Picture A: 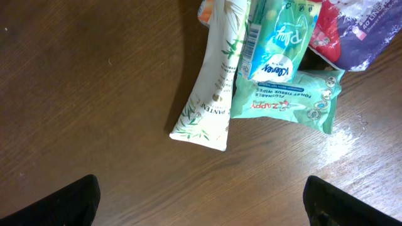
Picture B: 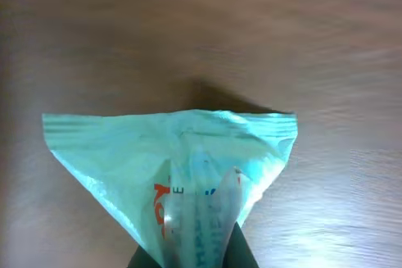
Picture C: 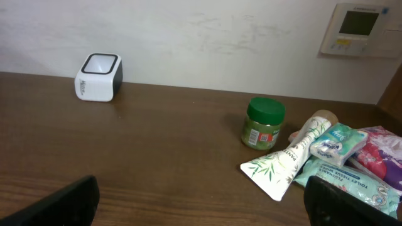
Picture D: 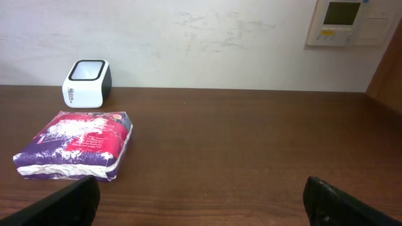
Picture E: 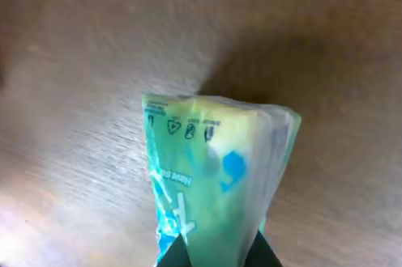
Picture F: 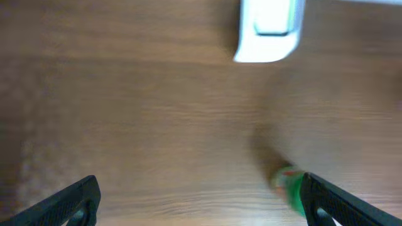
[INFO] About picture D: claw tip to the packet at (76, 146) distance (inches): 10.1
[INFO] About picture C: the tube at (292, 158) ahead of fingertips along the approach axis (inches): 7.3
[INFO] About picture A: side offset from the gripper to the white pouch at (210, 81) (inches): right: 0.4
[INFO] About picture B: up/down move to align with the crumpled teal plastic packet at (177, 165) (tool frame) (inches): up: 1.2
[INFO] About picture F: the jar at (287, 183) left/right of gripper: right
